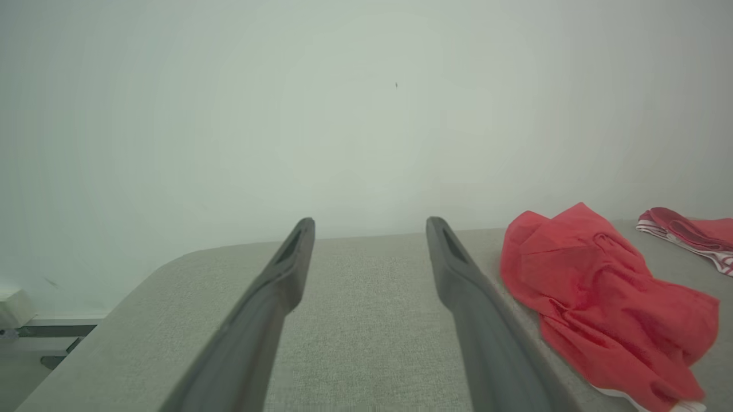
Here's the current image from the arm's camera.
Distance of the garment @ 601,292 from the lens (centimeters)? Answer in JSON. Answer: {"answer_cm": 24.1}
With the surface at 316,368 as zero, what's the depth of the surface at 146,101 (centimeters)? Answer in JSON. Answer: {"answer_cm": 26.1}
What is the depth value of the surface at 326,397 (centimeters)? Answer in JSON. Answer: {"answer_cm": 22.4}
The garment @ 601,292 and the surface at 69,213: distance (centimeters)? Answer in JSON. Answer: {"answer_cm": 92.4}
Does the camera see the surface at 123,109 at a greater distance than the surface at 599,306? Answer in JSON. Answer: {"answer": true}
